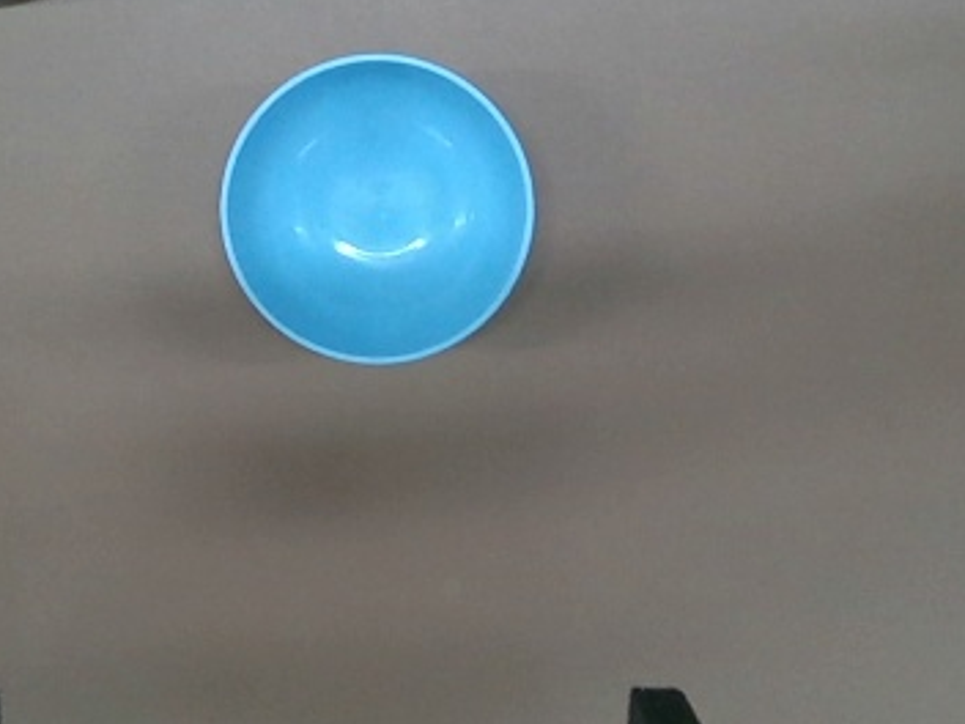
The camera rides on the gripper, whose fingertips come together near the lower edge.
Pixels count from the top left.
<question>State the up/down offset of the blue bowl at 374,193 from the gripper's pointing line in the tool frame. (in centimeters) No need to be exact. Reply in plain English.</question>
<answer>You need 9 centimetres up.</answer>
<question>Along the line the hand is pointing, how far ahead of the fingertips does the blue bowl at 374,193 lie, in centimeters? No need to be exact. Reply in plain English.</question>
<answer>Still 34 centimetres.</answer>
